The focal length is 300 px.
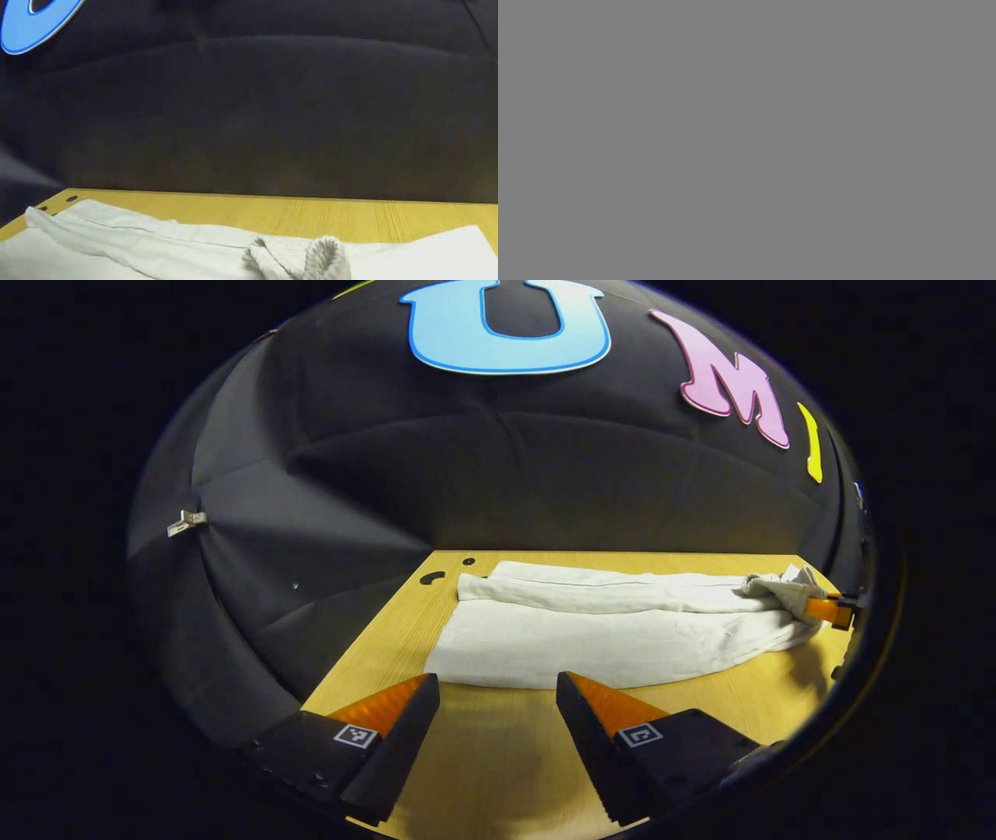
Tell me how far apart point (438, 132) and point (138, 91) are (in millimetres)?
411

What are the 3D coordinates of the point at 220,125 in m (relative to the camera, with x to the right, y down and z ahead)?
(-0.038, -0.023, 0.389)

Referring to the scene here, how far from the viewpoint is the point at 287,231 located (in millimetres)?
303

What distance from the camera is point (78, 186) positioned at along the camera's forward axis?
20.97 inches

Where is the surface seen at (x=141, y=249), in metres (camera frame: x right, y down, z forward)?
(-0.120, 0.123, 0.276)

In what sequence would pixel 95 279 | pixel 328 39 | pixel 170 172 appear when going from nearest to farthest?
1. pixel 95 279
2. pixel 328 39
3. pixel 170 172

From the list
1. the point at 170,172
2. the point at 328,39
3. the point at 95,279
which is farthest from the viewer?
the point at 170,172

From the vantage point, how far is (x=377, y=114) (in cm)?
32.9

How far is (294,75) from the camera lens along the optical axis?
0.34m

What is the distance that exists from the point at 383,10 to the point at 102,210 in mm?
469

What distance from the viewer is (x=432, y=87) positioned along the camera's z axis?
0.972 ft

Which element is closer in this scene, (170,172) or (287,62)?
(287,62)

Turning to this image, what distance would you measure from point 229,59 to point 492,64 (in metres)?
0.33

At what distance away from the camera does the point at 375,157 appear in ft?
1.15

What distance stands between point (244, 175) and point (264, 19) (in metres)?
0.24

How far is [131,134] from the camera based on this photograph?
0.44m

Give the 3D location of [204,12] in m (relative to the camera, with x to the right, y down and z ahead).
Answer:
(-0.062, -0.181, 0.329)

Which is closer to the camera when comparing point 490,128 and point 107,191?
point 490,128

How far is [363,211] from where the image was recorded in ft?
1.11

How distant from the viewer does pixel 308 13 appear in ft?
0.99

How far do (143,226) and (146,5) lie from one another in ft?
1.05

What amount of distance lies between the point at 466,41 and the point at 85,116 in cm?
56.4
